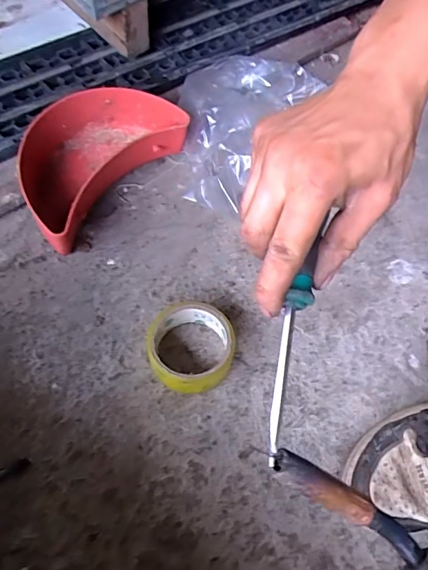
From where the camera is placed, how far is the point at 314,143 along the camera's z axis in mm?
237

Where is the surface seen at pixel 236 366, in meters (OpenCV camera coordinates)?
(0.026, 0.095, 0.519)

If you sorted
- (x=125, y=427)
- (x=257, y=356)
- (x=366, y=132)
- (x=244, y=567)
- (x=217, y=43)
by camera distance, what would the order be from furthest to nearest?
(x=217, y=43)
(x=257, y=356)
(x=125, y=427)
(x=244, y=567)
(x=366, y=132)

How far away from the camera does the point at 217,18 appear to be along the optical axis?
2.612ft

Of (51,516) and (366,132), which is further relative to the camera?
(51,516)

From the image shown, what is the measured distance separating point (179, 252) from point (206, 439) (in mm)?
244

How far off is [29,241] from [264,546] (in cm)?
45.1

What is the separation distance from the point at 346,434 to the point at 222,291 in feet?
0.725

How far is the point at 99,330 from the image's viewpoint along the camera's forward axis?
533 mm

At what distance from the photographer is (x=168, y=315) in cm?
51.2

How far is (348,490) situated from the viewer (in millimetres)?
267

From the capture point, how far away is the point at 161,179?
65.6cm

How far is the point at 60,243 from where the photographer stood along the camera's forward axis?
0.539 meters

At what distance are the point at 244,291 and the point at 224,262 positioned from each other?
0.169 feet

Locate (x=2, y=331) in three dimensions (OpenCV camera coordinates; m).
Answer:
(-0.248, 0.055, 0.524)

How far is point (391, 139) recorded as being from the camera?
0.241 m

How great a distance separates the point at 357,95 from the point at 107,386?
38.6 cm

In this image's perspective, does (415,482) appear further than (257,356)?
No

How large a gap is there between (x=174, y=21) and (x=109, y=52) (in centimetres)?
14.2

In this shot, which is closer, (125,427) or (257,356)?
(125,427)

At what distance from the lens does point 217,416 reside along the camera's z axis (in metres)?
0.490

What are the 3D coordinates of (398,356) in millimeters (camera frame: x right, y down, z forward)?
(222, 86, 538)

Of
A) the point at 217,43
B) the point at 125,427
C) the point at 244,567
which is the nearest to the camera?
the point at 244,567
